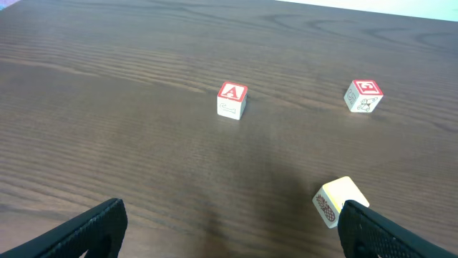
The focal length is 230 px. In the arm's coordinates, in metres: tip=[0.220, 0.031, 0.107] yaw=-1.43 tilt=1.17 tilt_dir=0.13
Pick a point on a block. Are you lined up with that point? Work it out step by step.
Block: pixel (232, 92)
Where the gripper would land if lowered vertically: below the image
Gap right in the image ≈ 0.006 m
Gap up in the image ≈ 0.175 m
Image right, in the arm's axes = (cos(yaw), sin(yaw)) = (cos(-1.43), sin(-1.43)) = (0.140, -0.990)
Image up, in the arm's axes = (-sin(yaw), cos(yaw)) = (0.990, 0.140)
Move = gap right × image right + gap up × image up = 0.006 × (0.140, -0.990) + 0.175 × (0.990, 0.140) = (0.174, 0.019) m
Goal = tip + move = (0.220, 0.031) + (0.174, 0.019) = (0.394, 0.050) m
Length of the move = √(0.174² + 0.019²) = 0.175 m
Lined up (within 0.02 m)? 0.175 ≥ 0.02, so no
